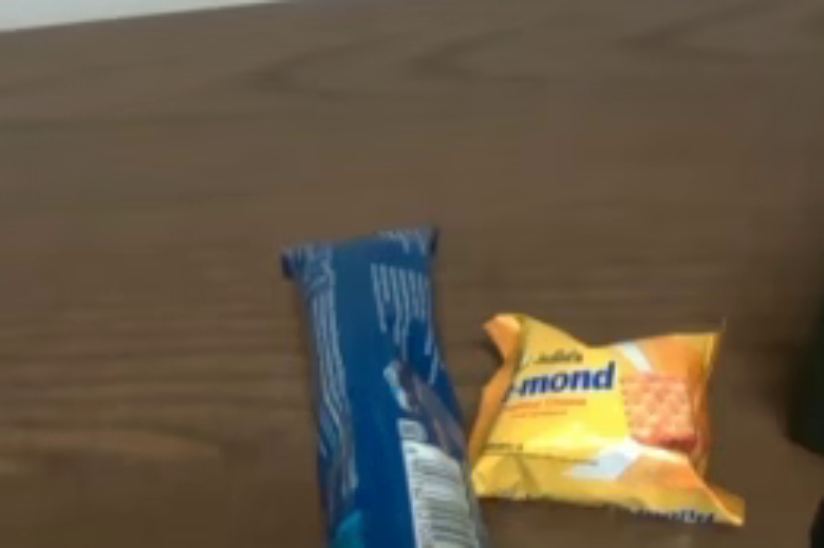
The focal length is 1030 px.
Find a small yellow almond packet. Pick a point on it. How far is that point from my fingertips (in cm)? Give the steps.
Where the fingertips would meet: pixel (317, 512), depth: about 9.5 cm
Small yellow almond packet: pixel (591, 419), depth: about 27.8 cm
Forward = object depth - fingertip depth = 27.8 - 9.5 = 18.3 cm
Right of the fingertips: about 7.2 cm
Down from the fingertips: about 4.0 cm
Distance = sqrt(forward^2 + right^2 + down^2) = sqrt(18.3^2 + 7.2^2 + 4.0^2) = 20.1 cm
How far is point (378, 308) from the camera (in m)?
0.313
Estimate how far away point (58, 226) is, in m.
0.433
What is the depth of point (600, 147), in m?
0.441
